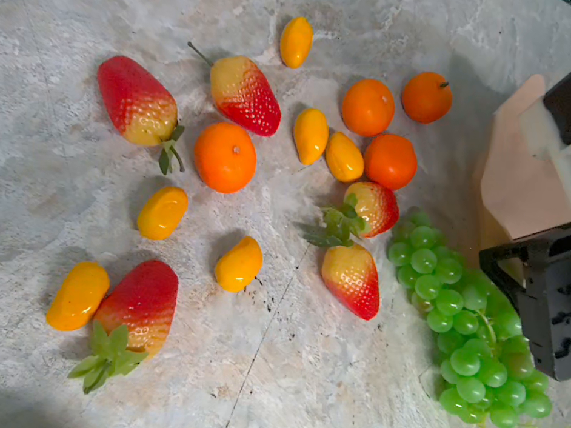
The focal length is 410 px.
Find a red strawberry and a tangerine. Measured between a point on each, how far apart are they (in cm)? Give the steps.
Red strawberry: pixel (240, 88), depth ≈ 27.6 cm
Tangerine: pixel (223, 154), depth ≈ 26.1 cm
Offset in the image plane ≈ 4.7 cm
Depth offset = 27.6 − 26.1 = 1.5 cm
Straight-line distance = √(offset in the image plane² + depth offset²) = √(4.7² + 1.5²) = 4.9 cm
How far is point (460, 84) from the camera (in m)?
0.419
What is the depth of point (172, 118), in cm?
25.2
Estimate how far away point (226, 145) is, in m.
0.261
